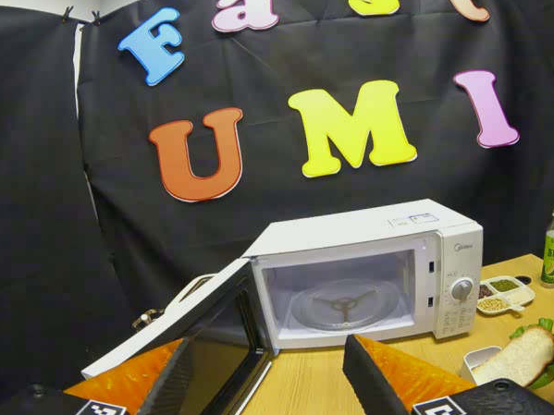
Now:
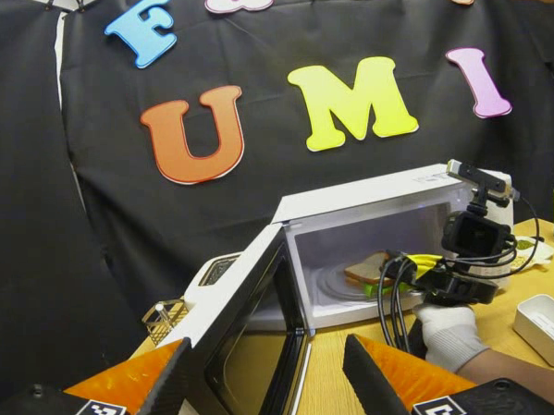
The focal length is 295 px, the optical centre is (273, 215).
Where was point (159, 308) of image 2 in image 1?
[144, 317]
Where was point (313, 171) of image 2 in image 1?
[308, 196]
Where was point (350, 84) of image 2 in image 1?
[349, 109]
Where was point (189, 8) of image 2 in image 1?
[197, 26]
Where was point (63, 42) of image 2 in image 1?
[80, 55]
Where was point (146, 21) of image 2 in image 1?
[156, 38]
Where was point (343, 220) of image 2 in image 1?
[303, 260]
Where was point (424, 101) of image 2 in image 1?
[425, 128]
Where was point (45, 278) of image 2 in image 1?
[56, 279]
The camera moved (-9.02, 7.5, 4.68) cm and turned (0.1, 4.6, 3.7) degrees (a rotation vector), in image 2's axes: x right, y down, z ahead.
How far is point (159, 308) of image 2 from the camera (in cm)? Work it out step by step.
Match in image 1: (144, 317)
Lens distortion: too large to triangulate
Depth by eye ≈ 47.9 cm
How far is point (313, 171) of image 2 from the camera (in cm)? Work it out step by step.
Match in image 1: (308, 196)
Lens distortion: too large to triangulate
Depth by eye ≈ 85.2 cm
